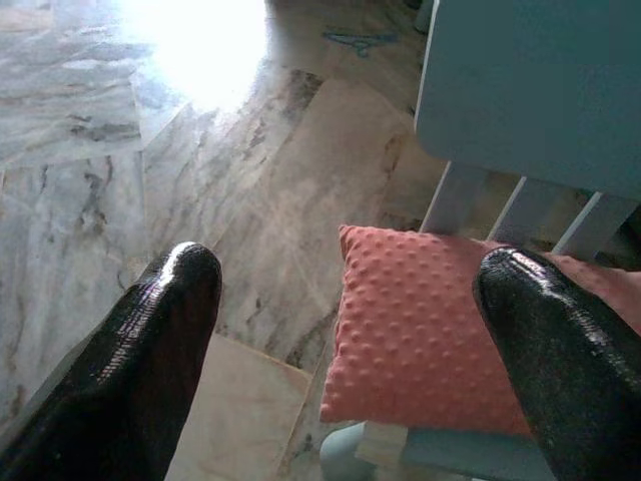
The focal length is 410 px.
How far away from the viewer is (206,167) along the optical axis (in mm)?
1046

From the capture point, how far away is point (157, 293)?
0.076 m

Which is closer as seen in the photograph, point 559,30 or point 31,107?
point 559,30

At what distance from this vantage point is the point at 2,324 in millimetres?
791

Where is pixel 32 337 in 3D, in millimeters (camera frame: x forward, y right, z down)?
(782, -563, 187)

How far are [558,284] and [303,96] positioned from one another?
1.244m

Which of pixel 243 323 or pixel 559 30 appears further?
pixel 243 323

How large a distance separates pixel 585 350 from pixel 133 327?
0.074 meters

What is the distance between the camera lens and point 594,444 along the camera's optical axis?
0.064m

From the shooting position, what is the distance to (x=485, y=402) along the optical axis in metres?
0.424

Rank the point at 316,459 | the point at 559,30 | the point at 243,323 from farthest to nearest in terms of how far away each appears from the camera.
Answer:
the point at 243,323
the point at 316,459
the point at 559,30

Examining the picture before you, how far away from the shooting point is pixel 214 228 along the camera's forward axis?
94.7 cm

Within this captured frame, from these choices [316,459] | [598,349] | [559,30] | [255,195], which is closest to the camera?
[598,349]

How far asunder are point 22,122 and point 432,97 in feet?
3.721

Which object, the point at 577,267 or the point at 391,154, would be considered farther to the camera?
the point at 391,154

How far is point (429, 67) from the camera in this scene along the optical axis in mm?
407

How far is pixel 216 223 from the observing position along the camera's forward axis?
95.6cm

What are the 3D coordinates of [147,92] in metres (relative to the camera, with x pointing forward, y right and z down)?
(1.184, -0.515, -0.433)

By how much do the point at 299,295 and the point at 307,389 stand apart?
0.196m

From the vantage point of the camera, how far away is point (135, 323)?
0.068 meters

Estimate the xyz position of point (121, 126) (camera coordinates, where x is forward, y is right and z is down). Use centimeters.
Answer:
(109.9, -54.8, -30.9)

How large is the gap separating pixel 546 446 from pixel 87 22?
1.698m

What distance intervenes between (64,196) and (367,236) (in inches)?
31.44
